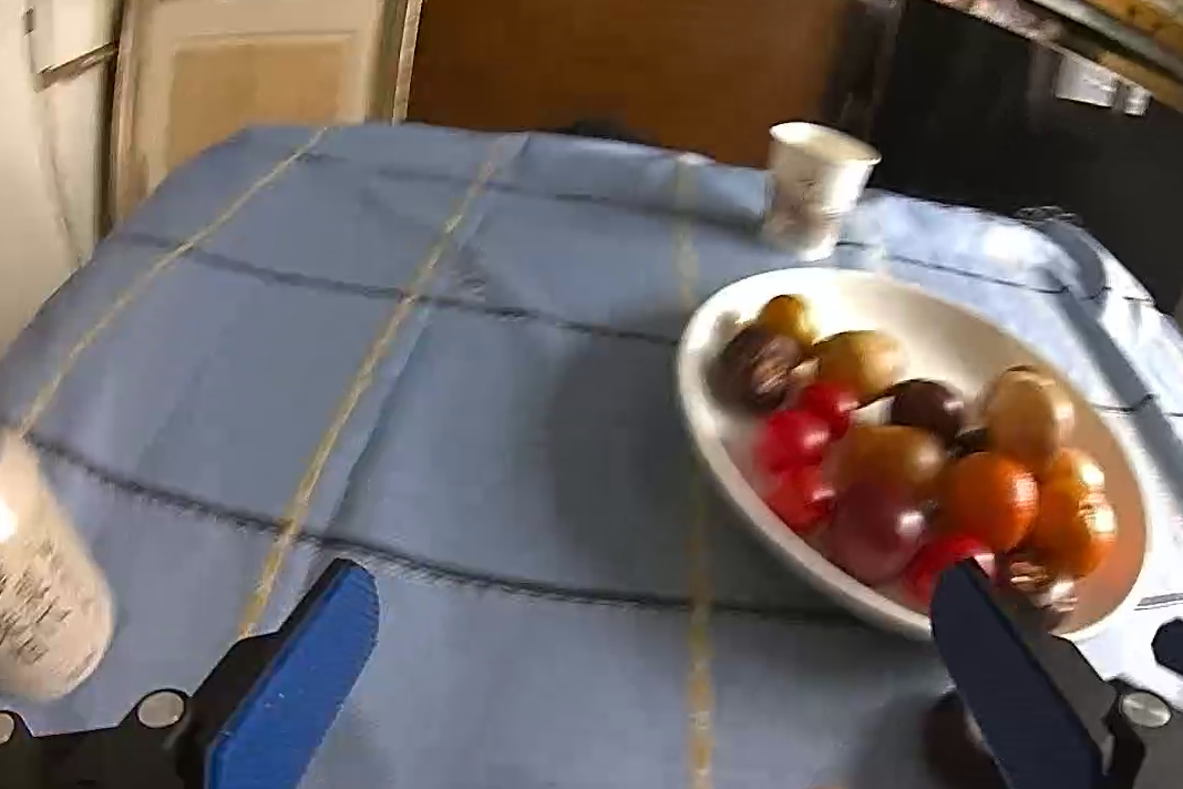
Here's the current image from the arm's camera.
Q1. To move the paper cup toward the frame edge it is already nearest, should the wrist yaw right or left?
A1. left

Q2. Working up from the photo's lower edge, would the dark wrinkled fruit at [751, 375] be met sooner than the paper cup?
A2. yes

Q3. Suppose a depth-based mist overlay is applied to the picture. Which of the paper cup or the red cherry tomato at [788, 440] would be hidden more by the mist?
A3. the paper cup

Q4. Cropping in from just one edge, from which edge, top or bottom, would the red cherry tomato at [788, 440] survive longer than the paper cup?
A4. top

